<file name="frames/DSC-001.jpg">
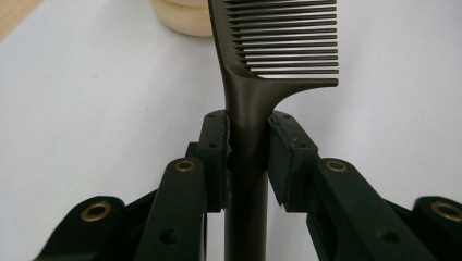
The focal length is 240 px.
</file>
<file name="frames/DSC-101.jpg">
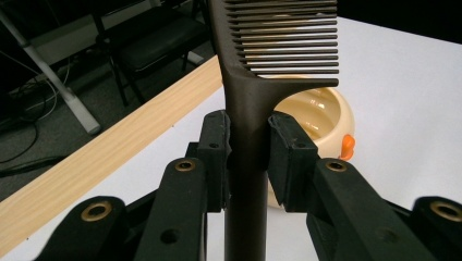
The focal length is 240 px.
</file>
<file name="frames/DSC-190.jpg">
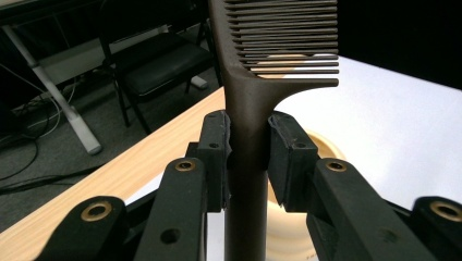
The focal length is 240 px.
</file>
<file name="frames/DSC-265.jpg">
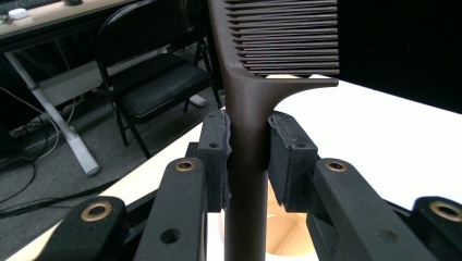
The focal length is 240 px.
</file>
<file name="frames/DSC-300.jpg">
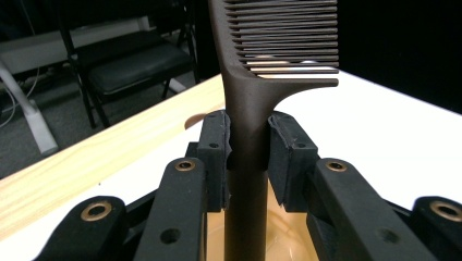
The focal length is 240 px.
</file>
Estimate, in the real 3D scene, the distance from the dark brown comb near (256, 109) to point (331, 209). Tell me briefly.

I'd say 4.9 cm.

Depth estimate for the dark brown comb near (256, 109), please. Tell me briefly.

9.8 cm.

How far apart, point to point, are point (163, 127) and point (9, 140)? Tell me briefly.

It's about 131.8 cm.

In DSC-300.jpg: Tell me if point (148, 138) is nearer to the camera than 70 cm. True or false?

True.

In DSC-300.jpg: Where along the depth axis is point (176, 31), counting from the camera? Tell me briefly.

Roughly 207.7 cm from the viewpoint.

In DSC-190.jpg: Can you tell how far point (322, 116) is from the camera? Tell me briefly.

Depth: 36.8 cm.

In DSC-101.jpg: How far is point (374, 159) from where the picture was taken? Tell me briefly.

Approximately 26.2 cm.

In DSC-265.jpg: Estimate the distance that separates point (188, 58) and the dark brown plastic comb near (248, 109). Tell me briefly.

Around 202.8 cm, point to point.

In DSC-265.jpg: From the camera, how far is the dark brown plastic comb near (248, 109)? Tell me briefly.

Roughly 9.6 cm.

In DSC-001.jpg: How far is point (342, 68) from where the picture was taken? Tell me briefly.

19.7 cm from the camera.

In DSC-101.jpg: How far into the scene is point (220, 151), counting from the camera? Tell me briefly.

Maybe 7.7 cm.

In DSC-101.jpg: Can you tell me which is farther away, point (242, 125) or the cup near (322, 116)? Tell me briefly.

The farther one is the cup near (322, 116).

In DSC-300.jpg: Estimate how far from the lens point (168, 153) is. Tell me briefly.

I'd estimate 26.5 cm.

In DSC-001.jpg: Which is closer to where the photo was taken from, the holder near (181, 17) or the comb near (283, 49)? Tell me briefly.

The nearer one is the comb.

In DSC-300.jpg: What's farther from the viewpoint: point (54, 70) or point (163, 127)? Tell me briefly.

Point (54, 70), it's more distant.

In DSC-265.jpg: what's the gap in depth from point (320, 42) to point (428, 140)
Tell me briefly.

Just about 25.0 cm.

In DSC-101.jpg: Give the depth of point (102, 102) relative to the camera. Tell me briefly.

The depth is 142.6 cm.

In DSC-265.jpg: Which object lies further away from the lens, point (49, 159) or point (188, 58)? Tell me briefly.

Point (188, 58).

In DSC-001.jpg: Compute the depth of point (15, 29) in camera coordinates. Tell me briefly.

Around 22.7 cm.

